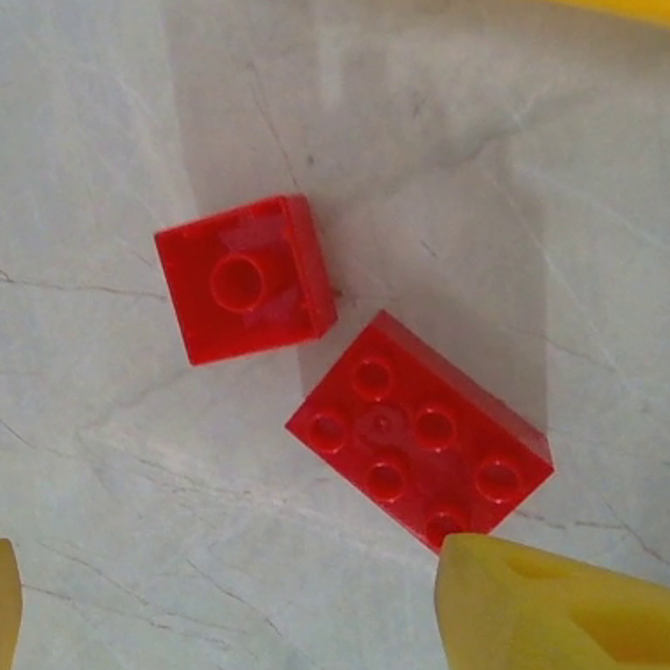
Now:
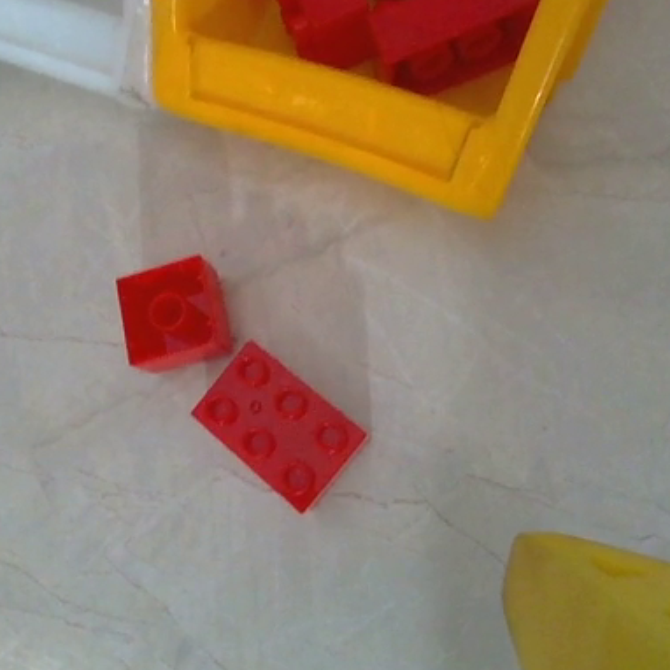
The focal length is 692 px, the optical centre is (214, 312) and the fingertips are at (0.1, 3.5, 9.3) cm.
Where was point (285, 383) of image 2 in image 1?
[423, 394]
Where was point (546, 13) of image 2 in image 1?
out of view
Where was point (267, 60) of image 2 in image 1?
out of view
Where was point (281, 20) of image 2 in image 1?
out of view
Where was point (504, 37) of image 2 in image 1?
out of view
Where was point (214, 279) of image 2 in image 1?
[306, 224]
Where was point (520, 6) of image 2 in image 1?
out of view
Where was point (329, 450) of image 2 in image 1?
[494, 491]
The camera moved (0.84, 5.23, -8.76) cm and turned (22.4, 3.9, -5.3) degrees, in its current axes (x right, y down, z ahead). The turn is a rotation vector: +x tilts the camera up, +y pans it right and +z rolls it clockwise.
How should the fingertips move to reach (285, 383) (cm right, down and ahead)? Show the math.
In image 1: (423, 394)
Lens distortion: small
Corrected for the turn = (423, 394) rotated by (-22.4, -3.9, 5.3) degrees = (375, 714)
Parallax in y = 714 − 383 = 331 px
Pixels from centre = 714 − 312 = 402 px
Depth = (focal length × move down − pixels from centre × move ahead) ÷ parallax = (692 × 5.23 − 402 × (-8.76)) ÷ 331 = (3619.16 − (-3521.52)) ÷ 331 = 7140.68 ÷ 331 = 21.6 cm
Right of the camera = (x − centre x) × depth ÷ focal length = (285 − 214) × 21.6 ÷ 692 = 2.2 cm
Down from the camera = (y − centre y) × depth ÷ focal length = (383 − 312) × 21.6 ÷ 692 = 2.2 cm
Offset = (right, down, depth) − fingertips = (2.2, 2.2, 21.6) − (0.1, 3.5, 9.3) = (2.1, -1.3, 12.3) cm
If I closed now, would that point be between the fingertips? no
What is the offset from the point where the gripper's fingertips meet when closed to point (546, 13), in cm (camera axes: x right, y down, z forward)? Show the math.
In image 1: out of view, so can't triangulate
Depth by eye ≈ 17.6 cm
Right of the camera = (x − centre x) × depth ÷ focal length = (546 − 214) × 17.6 ÷ 692 = 8.4 cm
Down from the camera = (y − centre y) × depth ÷ focal length = (13 − 312) × 17.6 ÷ 692 = -7.6 cm
Offset = (right, down, depth) − fingertips = (8.4, -7.6, 17.6) − (0.1, 3.5, 9.3) = (8.3, -11.1, 8.3) cm
If I closed now, would that point be between the fingertips? no
